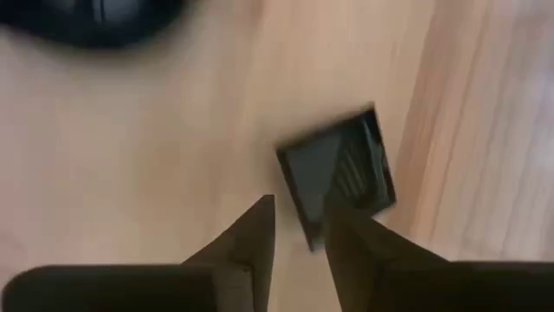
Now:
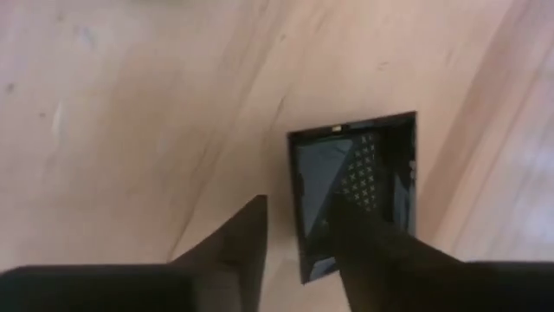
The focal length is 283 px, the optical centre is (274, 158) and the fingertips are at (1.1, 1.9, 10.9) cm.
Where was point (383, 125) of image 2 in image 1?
[345, 121]
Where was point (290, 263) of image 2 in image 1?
[299, 244]
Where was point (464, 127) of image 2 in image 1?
[422, 104]
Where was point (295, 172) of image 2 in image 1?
[289, 175]
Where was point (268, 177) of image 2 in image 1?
[267, 177]
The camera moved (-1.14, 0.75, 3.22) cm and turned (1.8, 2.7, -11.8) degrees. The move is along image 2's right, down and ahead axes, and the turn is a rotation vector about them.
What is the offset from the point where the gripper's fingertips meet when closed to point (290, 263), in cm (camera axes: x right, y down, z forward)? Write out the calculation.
In image 1: (299, 244)
Lens distortion: small
Corrected for the turn = (299, 244) rotated by (-1.8, -2.7, 11.8) degrees = (267, 256)
Shift in x = 267 - 290 = -23 px
Pixels from centre = 267 - 274 = -7 px
Depth = (focal length × move right - pixels from centre × move ahead) / shift = (283 × (-1.14) - (-7) × 3.22) / (-23) = (-322.62 - (-22.54)) / (-23) = -300.08 / (-23) = 13.0 cm
Right of the camera = (x - centre x) × depth / focal length = (290 - 274) × 13.0 / 283 = 0.7 cm
Down from the camera = (y - centre y) × depth / focal length = (263 - 158) × 13.0 / 283 = 4.8 cm
Offset = (right, down, depth) - fingertips = (0.7, 4.8, 13.0) - (1.1, 1.9, 10.9) = (-0.4, 2.9, 2.1) cm
Is that point where the fingertips would close? no
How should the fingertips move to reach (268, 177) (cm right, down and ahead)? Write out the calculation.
In image 1: (267, 177)
Lens distortion: small
Corrected for the turn = (267, 177) rotated by (-1.8, -2.7, 11.8) degrees = (249, 183)
Shift in x = 249 - 268 = -19 px
Pixels from centre = 249 - 274 = -25 px
Depth = (focal length × move right - pixels from centre × move ahead) / shift = (283 × (-1.14) - (-25) × 3.22) / (-19) = (-322.62 - (-80.5)) / (-19) = -242.12 / (-19) = 12.7 cm
Right of the camera = (x - centre x) × depth / focal length = (268 - 274) × 12.7 / 283 = -0.3 cm
Down from the camera = (y - centre y) × depth / focal length = (177 - 158) × 12.7 / 283 = 0.9 cm
Offset = (right, down, depth) - fingertips = (-0.3, 0.9, 12.7) - (1.1, 1.9, 10.9) = (-1.4, -1.0, 1.8) cm
Is that point where the fingertips would close? no
